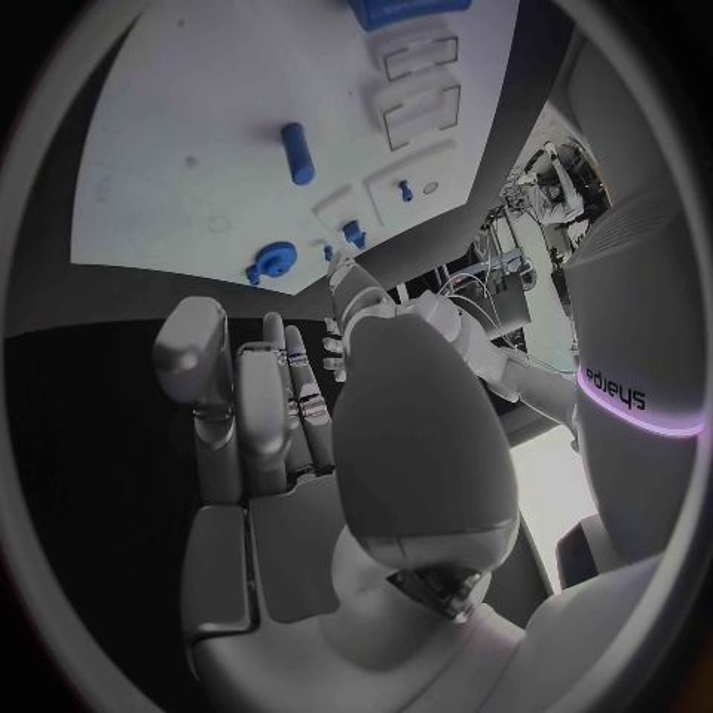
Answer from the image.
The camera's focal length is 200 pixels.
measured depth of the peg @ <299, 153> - 0.098 metres
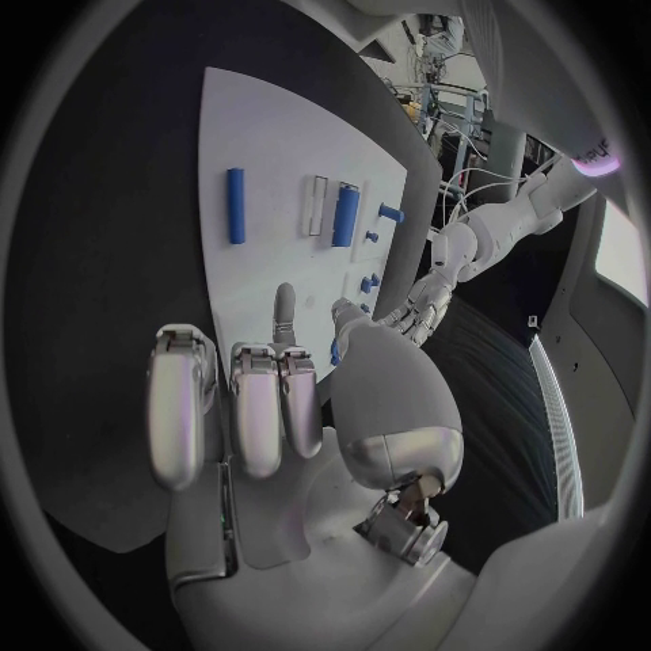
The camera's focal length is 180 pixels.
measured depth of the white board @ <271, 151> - 0.138 metres
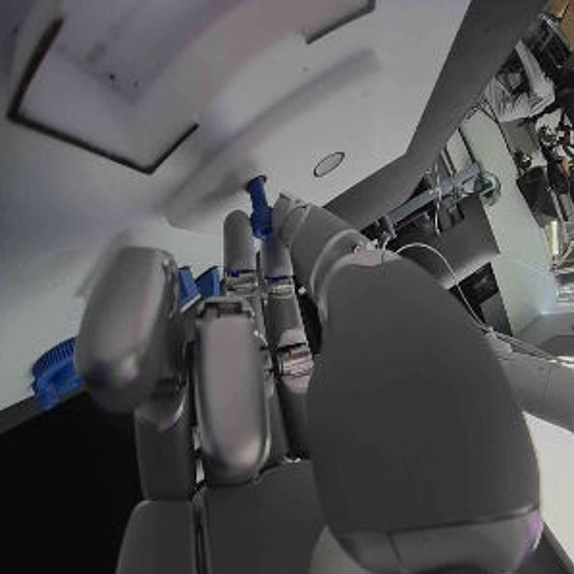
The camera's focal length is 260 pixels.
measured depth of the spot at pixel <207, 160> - 0.103 metres
